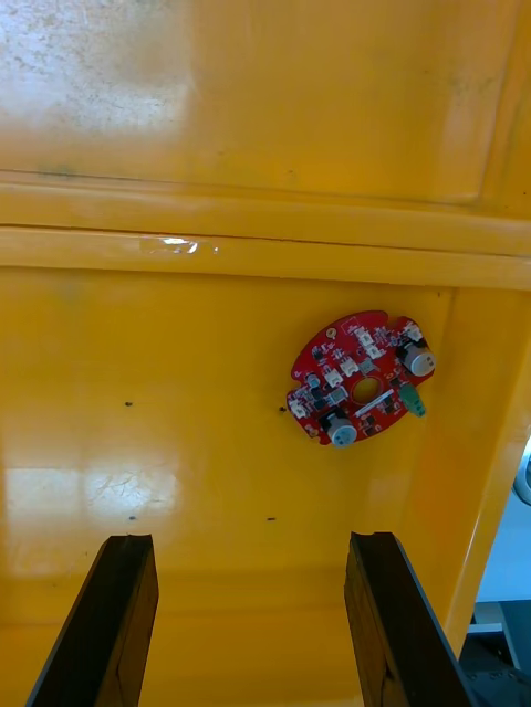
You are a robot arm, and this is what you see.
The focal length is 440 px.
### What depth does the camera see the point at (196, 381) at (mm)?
262 mm

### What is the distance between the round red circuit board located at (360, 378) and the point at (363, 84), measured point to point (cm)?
15.9 cm

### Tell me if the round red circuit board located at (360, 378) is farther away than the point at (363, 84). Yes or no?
yes

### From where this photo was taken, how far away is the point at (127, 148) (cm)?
21.7 cm

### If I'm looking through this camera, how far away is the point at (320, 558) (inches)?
12.6 in

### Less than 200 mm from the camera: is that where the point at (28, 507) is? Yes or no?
no

